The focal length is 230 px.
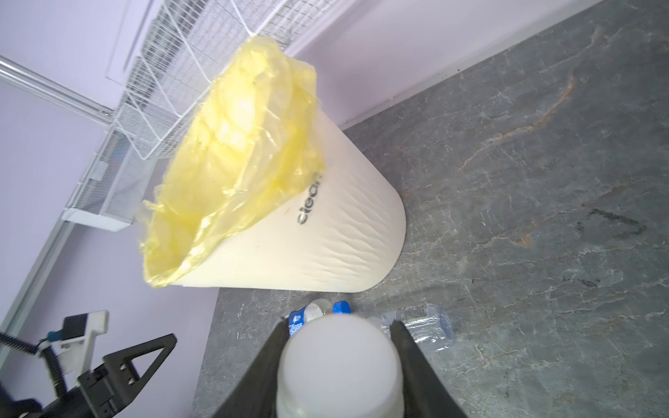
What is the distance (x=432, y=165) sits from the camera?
1.343ft

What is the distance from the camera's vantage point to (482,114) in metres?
0.382

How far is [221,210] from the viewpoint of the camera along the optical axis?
170mm

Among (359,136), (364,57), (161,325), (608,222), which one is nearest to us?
(608,222)

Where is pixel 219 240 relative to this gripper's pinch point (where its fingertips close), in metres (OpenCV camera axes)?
(-0.090, -0.022, 0.085)

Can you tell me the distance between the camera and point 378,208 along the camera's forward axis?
32.7 cm

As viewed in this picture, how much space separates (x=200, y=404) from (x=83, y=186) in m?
0.604

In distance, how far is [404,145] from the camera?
46.2 cm

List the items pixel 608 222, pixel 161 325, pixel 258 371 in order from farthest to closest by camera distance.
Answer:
pixel 161 325
pixel 608 222
pixel 258 371

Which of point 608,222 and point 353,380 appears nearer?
point 353,380

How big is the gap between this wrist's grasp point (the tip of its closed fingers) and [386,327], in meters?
0.309

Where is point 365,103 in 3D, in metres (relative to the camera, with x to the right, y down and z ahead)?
(0.065, -0.222, 0.569)

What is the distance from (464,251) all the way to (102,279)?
0.838m

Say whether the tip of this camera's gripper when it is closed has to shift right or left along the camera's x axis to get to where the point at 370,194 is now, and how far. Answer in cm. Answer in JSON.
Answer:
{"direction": "right", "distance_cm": 4.4}

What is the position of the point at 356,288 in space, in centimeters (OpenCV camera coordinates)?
(3.0, 13.6, 39.0)

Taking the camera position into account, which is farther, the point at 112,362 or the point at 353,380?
the point at 112,362

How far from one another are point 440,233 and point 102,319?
53.8 centimetres

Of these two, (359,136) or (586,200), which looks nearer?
(586,200)

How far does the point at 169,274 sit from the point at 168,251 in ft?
0.350

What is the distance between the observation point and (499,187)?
33.1 cm

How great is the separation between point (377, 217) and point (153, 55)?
0.545 meters

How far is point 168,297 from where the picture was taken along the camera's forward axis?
695 millimetres

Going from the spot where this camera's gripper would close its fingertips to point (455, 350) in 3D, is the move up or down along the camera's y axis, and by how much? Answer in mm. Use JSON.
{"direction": "down", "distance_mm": 130}

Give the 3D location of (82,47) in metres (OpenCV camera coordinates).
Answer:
(-0.537, -0.302, 0.491)

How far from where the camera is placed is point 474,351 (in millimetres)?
290

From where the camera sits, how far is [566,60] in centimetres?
33.1

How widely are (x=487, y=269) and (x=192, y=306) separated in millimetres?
810
